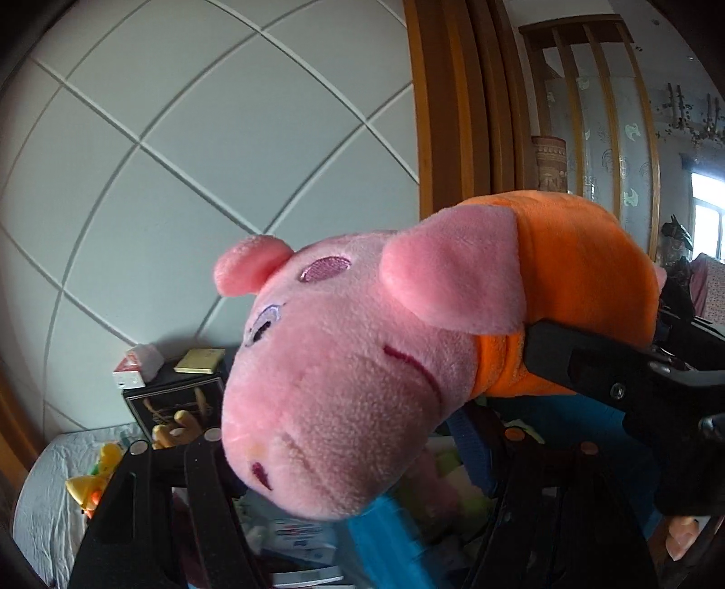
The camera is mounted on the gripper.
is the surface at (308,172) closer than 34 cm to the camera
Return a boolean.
false
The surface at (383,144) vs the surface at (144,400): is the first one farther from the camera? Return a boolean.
true
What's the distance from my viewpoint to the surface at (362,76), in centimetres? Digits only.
56.2
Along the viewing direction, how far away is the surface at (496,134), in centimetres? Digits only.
64.9
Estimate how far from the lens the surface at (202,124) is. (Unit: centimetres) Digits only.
44.3
